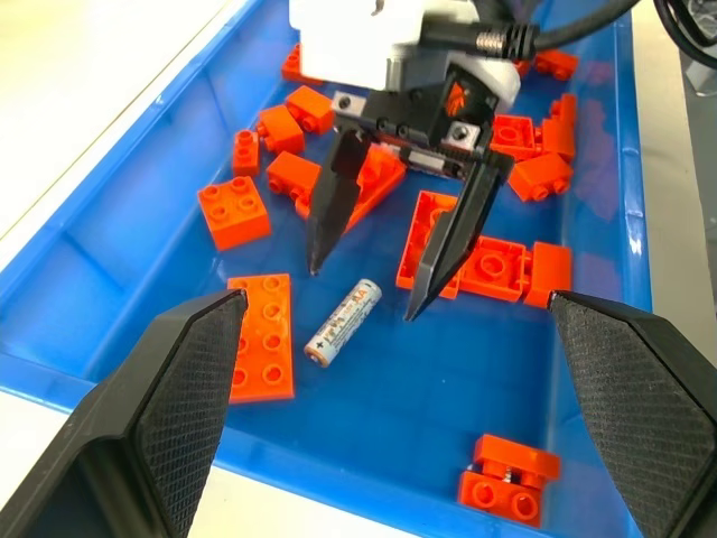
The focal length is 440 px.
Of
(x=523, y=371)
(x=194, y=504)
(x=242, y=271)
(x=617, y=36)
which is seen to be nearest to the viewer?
(x=194, y=504)

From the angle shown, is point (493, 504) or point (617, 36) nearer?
point (493, 504)

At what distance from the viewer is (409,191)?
9.82 inches

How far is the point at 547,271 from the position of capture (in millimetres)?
207

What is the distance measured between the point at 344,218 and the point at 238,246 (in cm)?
6.0

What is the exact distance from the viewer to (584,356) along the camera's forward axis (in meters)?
0.087

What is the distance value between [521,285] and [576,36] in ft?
0.354

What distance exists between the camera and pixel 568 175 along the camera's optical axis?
0.243m

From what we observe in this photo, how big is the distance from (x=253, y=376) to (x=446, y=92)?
13.6 cm

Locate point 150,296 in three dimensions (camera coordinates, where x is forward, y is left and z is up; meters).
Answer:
(0.212, 0.100, -0.012)

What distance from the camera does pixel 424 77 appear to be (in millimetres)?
140

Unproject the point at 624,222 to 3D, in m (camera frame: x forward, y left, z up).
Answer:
(0.175, -0.107, 0.020)

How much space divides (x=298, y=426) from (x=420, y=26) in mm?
152

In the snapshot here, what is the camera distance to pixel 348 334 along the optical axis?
0.196m

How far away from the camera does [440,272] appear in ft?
0.576

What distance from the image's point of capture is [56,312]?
0.169 m

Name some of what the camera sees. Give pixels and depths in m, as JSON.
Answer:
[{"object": "battery", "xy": [344, 323], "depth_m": 0.195}]

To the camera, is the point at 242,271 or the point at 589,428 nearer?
the point at 589,428
